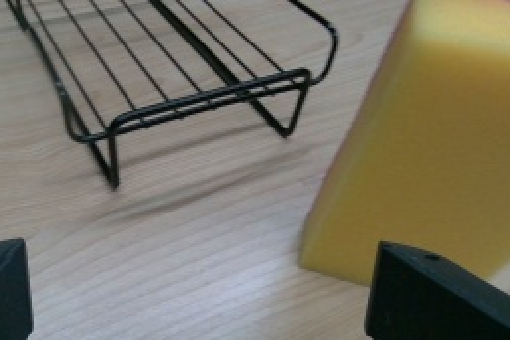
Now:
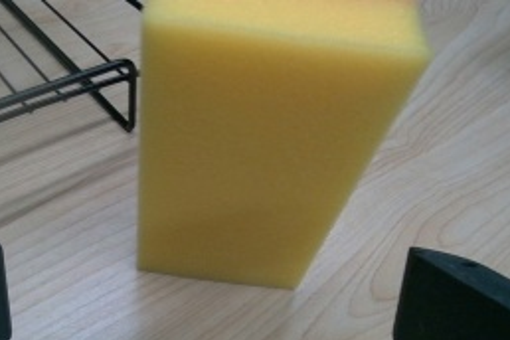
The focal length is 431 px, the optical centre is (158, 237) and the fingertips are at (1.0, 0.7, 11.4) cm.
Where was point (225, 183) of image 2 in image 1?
[429, 193]
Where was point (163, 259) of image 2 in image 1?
[330, 260]
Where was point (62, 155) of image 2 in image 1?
[222, 152]
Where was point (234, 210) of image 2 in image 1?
[427, 220]
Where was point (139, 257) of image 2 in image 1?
[301, 255]
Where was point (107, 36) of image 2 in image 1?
[262, 46]
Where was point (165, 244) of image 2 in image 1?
[340, 244]
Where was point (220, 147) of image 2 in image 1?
[440, 158]
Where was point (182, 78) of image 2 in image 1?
[432, 90]
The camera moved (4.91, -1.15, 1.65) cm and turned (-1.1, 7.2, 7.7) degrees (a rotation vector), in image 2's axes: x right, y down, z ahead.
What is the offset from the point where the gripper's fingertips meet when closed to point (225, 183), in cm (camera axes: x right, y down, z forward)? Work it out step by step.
Same point in image 1: (429, 193)
Lens distortion: small
Without the rotation = (429, 193) rotated by (1.1, -7.2, -7.7) degrees = (351, 158)
Shift in x = 351 - 225 = 126 px
Pixels from centre = 351 - 158 = 193 px
Depth = (focal length × move right - pixels from centre × move ahead) / shift = (431 × 4.91 - 193 × 1.65) / 126 = (2116.21 - 318.45) / 126 = 1797.76 / 126 = 14.3 cm
Right of the camera = (x - centre x) × depth / focal length = (225 - 158) × 14.3 / 431 = 2.2 cm
Down from the camera = (y - centre y) × depth / focal length = (183 - 237) × 14.3 / 431 = -1.8 cm
From the fingertips = (right, down, depth) - fingertips = (2.2, -1.8, 14.3) - (1.0, 0.7, 11.4) = (1.2, -2.5, 2.9) cm
Between the fingers? no
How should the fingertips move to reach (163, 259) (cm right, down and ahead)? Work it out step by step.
Same point in image 1: (330, 260)
Lens distortion: small
Without the rotation = (330, 260) rotated by (1.1, -7.2, -7.7) degrees = (271, 232)
Shift in x = 271 - 163 = 108 px
Pixels from centre = 271 - 158 = 113 px
Depth = (focal length × move right - pixels from centre × move ahead) / shift = (431 × 4.91 - 113 × 1.65) / 108 = (2116.21 - 186.45) / 108 = 1929.76 / 108 = 17.9 cm
Right of the camera = (x - centre x) × depth / focal length = (163 - 158) × 17.9 / 431 = 0.2 cm
Down from the camera = (y - centre y) × depth / focal length = (259 - 237) × 17.9 / 431 = 0.9 cm
From the fingertips = (right, down, depth) - fingertips = (0.2, 0.9, 17.9) - (1.0, 0.7, 11.4) = (-0.8, 0.2, 6.5) cm
Between the fingers? no
